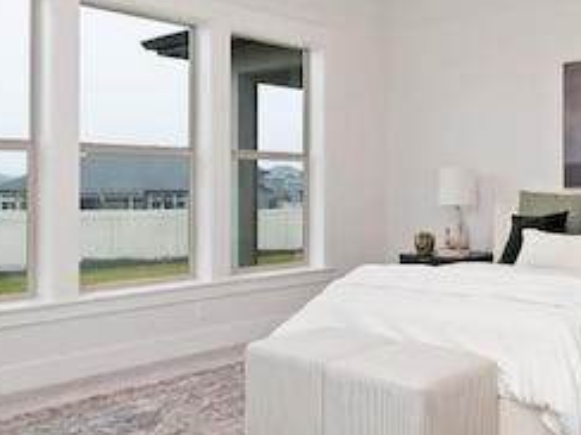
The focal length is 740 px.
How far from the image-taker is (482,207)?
5.81 meters

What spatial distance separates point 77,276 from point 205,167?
1.10m

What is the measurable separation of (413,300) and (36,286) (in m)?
2.45

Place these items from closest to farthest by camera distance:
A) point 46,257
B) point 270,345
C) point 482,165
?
point 270,345, point 46,257, point 482,165

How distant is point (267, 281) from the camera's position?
18.9 feet

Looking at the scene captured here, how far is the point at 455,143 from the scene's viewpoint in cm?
597

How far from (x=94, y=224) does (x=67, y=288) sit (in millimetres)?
468

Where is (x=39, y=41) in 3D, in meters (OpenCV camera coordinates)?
(-1.46, -1.08, 4.79)

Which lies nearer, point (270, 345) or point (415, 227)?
point (270, 345)

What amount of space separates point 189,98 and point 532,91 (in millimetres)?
2534

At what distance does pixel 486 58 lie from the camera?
18.7 ft

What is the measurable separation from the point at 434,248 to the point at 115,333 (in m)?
2.39

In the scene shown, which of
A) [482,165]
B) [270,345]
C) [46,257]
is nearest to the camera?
[270,345]

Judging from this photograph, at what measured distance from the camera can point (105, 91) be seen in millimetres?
5109

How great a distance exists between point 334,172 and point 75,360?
7.97ft

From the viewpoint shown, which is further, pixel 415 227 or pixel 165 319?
pixel 415 227

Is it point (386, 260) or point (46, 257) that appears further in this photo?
point (386, 260)

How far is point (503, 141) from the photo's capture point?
18.5ft

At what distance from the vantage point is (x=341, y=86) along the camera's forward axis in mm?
6189

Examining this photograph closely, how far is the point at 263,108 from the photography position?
597 centimetres

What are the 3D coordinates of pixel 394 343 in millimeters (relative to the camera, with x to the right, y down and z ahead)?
(459, 540, 3224)

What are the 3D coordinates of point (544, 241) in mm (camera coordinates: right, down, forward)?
(1563, 150, 4391)

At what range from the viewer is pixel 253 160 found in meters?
5.89
